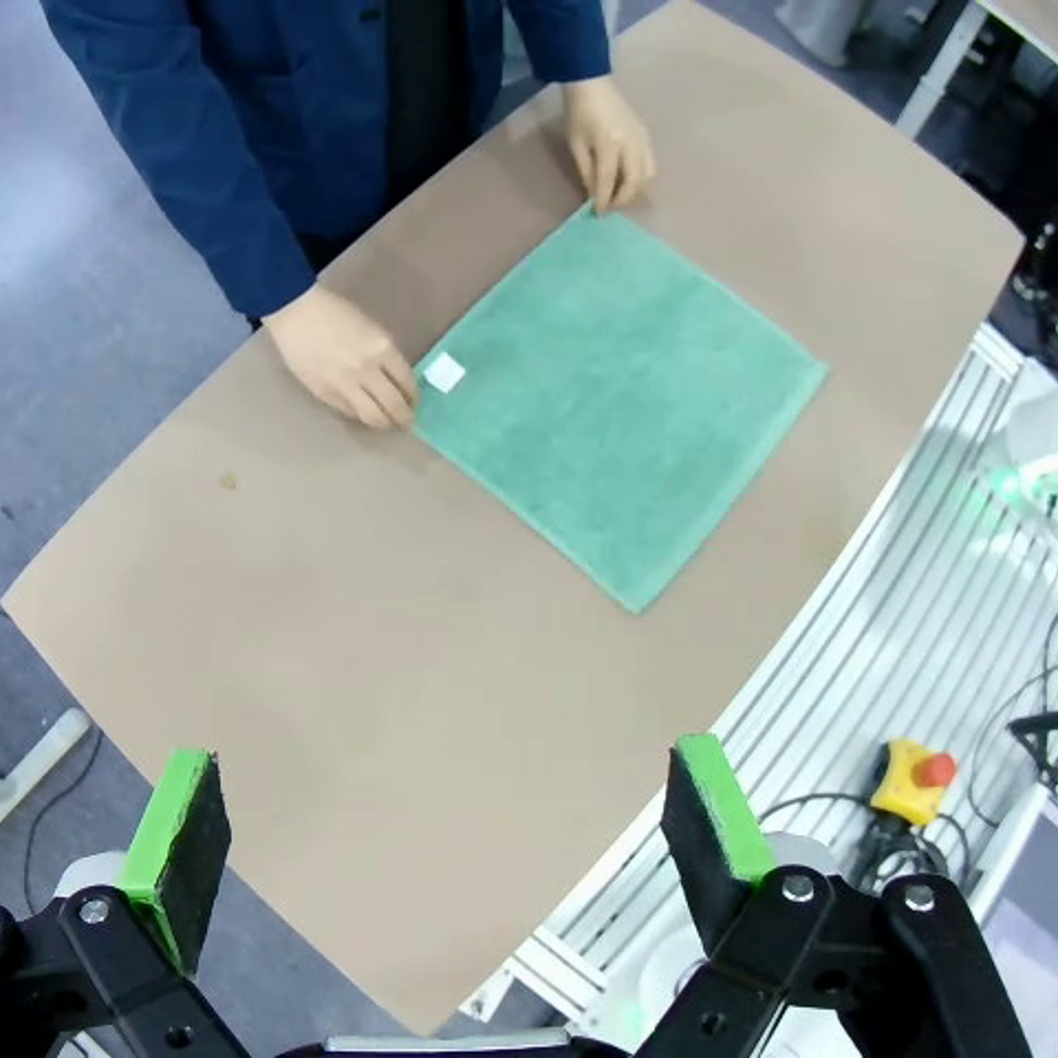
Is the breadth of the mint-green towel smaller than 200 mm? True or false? False.
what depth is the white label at 781 mm.
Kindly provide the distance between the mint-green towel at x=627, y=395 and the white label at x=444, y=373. 183 mm.
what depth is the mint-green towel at 772 mm.
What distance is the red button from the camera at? 705 mm.
